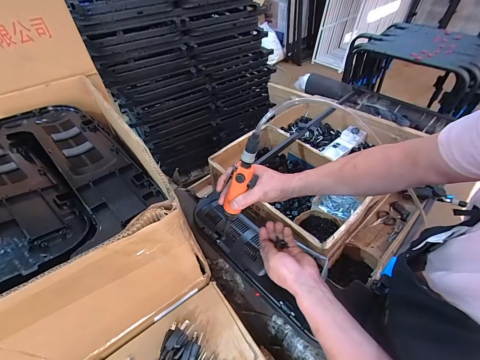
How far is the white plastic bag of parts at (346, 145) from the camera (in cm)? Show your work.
Edge pixels: (326, 156), (361, 129)
True size across the line of sight ≈ 20.2 cm
Size in the image = sqrt((361 - 326)^2 + (156 - 129)^2) = 44 px
Focal length ≈ 240 px
Distance = focal length * true size / size in the image = 240 * 20.2 / 44 = 110.2 cm
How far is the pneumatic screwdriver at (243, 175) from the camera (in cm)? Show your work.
Edge pixels: (259, 134), (228, 218)
True size across the line of sight ≈ 17.7 cm
Size in the image = sqrt((259 - 228)^2 + (218 - 134)^2) = 90 px
Distance = focal length * true size / size in the image = 240 * 17.7 / 90 = 47.2 cm
